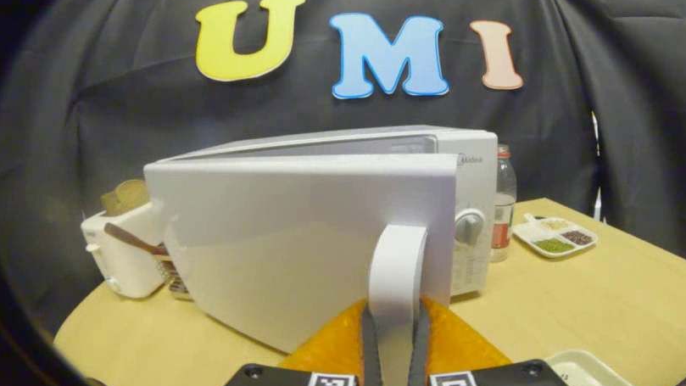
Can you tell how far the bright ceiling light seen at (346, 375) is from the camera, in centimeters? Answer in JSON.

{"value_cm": null}

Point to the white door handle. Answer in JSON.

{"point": [396, 276]}

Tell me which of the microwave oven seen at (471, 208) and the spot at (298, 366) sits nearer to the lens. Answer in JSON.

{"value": "spot at (298, 366)"}

